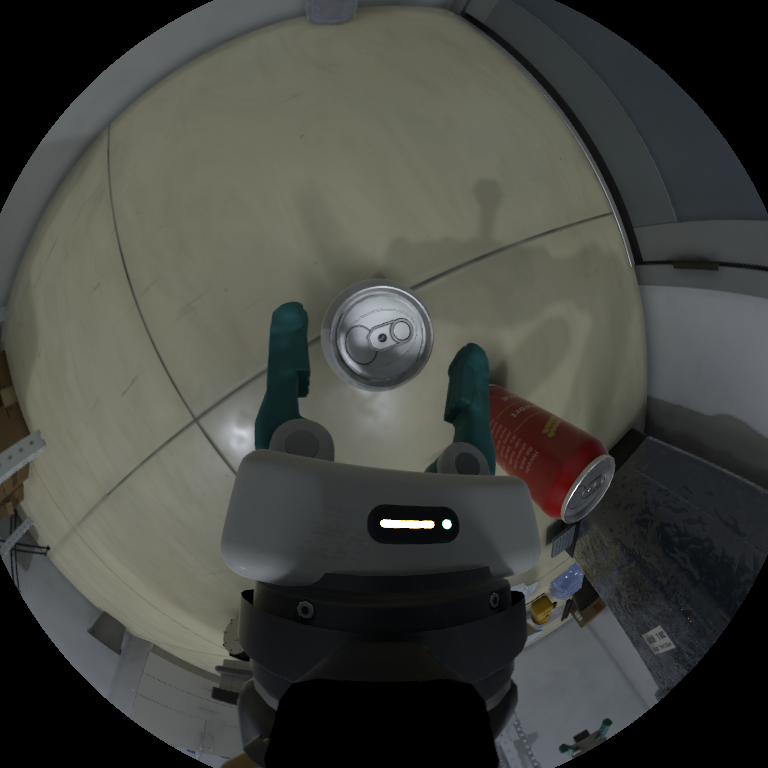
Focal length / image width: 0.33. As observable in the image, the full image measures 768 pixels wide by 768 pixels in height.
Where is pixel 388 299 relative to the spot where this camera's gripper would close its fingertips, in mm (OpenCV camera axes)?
(2, -22, 5)

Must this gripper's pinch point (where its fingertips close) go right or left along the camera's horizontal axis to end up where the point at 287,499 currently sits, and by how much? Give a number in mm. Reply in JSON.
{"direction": "left", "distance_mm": 17}

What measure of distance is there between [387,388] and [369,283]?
57 mm

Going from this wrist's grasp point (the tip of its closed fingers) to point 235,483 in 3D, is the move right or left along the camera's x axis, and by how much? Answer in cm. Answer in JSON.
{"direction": "left", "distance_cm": 2.9}

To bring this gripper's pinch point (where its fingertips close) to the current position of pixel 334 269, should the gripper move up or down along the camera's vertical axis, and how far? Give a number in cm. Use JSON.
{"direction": "up", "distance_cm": 8.5}

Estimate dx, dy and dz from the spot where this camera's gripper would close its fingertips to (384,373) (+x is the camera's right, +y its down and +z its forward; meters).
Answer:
(0.000, 0.016, 0.015)

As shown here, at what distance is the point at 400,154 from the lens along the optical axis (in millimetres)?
191

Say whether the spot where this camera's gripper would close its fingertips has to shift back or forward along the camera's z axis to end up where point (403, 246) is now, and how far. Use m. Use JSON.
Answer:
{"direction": "forward", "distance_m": 0.100}

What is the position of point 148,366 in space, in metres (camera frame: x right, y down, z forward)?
(-0.276, -0.021, 0.206)

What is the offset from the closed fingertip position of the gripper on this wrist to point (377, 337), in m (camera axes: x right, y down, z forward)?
(-0.003, -0.002, 0.008)

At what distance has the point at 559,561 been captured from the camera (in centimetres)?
46.0

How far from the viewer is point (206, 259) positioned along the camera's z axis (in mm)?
192

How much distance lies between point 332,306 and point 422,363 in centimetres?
5.7

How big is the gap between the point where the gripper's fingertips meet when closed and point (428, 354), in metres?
0.027

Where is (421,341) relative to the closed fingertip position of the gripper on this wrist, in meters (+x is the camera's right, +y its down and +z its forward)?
(0.020, -0.001, 0.014)

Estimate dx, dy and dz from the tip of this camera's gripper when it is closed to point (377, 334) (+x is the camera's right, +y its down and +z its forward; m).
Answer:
(-0.003, -0.003, 0.008)

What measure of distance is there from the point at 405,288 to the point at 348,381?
0.061m

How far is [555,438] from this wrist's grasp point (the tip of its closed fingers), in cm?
13.3

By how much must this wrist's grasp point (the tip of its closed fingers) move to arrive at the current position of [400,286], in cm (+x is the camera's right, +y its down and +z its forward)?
(0.9, -3.1, 0.9)

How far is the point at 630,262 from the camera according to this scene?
0.259 meters
